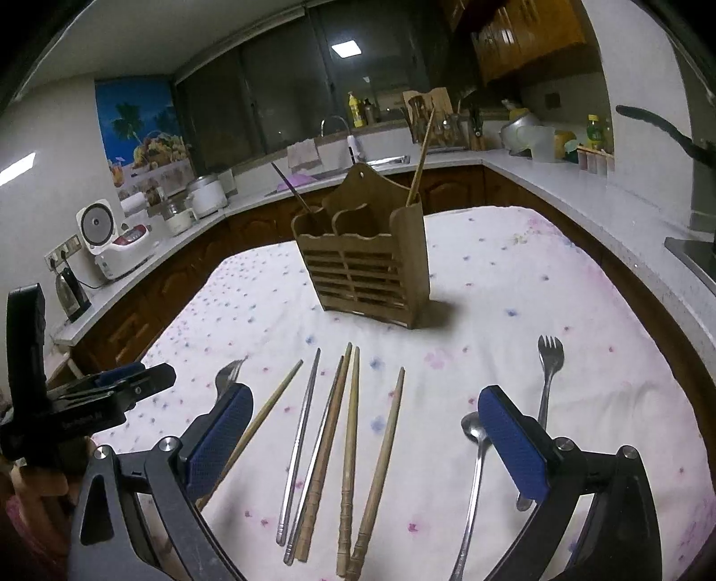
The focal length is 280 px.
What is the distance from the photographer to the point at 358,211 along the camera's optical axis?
0.309 metres

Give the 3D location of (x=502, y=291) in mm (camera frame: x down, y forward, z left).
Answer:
(-20, 330, -182)

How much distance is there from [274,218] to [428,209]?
80.7cm

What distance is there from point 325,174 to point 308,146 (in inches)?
10.06

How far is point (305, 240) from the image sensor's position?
0.327 m

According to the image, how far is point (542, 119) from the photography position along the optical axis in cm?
111.2

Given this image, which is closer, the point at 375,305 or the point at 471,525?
the point at 471,525

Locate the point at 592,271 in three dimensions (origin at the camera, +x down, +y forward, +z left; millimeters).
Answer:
(-54, 308, -346)

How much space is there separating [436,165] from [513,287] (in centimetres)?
102.0

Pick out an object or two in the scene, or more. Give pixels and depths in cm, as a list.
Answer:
- wooden holder [367,268]: 30.4 cm

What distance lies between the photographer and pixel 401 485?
17.3 centimetres

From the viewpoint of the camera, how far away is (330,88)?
1.493m

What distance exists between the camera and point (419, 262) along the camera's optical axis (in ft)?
1.005

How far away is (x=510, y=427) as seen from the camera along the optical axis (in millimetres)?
78

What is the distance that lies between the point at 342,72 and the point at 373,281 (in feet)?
6.441

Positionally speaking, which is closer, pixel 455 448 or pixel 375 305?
pixel 455 448

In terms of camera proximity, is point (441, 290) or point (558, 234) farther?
point (558, 234)

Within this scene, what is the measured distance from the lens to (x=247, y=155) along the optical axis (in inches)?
72.74
